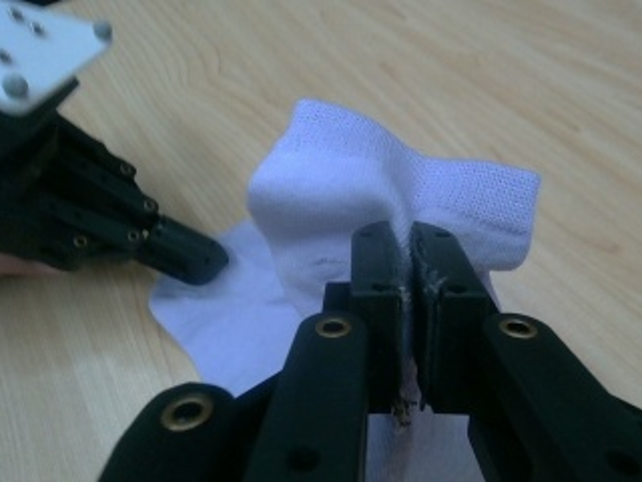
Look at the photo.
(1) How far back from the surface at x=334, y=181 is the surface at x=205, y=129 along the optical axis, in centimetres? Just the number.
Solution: 21.8
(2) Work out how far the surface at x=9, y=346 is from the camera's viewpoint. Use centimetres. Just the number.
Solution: 24.1
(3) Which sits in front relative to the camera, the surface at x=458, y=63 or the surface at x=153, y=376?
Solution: surface at x=153, y=376
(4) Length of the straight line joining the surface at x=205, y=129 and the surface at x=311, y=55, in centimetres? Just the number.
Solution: 10.9
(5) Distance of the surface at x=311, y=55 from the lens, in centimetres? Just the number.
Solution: 35.4
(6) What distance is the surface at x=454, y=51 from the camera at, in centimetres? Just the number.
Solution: 34.0
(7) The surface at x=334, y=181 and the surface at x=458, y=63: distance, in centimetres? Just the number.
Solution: 28.3
